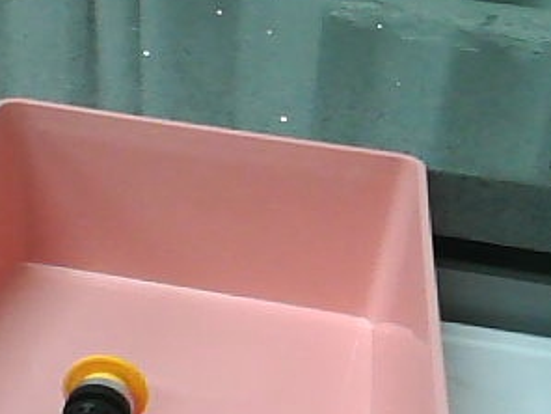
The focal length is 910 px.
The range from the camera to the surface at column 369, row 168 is 50.3 cm.
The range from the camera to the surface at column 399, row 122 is 59.7 cm.
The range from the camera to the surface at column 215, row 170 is 51.0 cm.
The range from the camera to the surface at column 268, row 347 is 48.9 cm.
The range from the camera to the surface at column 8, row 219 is 51.6 cm.
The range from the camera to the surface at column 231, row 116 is 56.4 cm.
